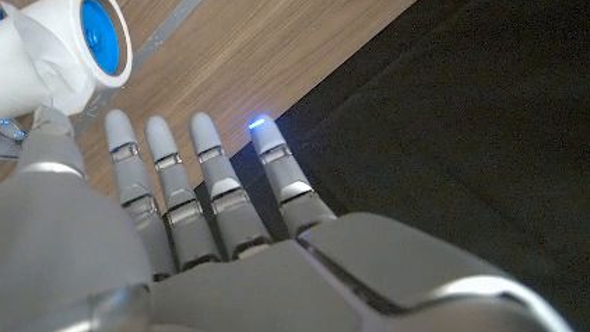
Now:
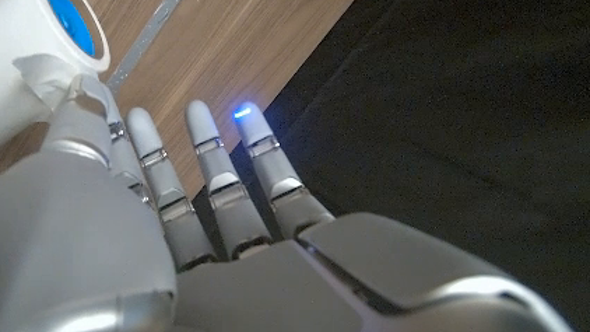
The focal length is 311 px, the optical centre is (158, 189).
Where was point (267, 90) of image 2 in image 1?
[301, 82]
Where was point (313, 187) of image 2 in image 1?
[328, 186]
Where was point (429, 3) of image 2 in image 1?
[500, 14]
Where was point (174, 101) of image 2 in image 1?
[205, 76]
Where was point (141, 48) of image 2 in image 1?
[179, 17]
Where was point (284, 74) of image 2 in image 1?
[326, 66]
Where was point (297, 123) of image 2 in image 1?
[326, 120]
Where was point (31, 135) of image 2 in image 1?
hidden
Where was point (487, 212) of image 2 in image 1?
[496, 247]
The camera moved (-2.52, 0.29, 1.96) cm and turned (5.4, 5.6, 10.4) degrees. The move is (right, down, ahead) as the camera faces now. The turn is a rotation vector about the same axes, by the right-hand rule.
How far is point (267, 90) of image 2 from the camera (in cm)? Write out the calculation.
In image 1: (301, 82)
Lens distortion: small, but non-square pixels can throw off triangulation
Depth by eye ≈ 54.0 cm
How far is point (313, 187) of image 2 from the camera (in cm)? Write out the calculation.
In image 1: (328, 186)
Lens distortion: small
Without the rotation = (328, 186) rotated by (-5.4, -5.6, -10.4) degrees = (290, 188)
Shift in x = 290 - 313 = -23 px
Pixels from centre = 290 - 158 = 132 px
Depth = (focal length · move right - pixels from centre · move ahead) / shift = (311 · (-2.52) - 132 · 1.96) / (-23) = (-783.72 - 258.72) / (-23) = -1042.44 / (-23) = 45.3 cm
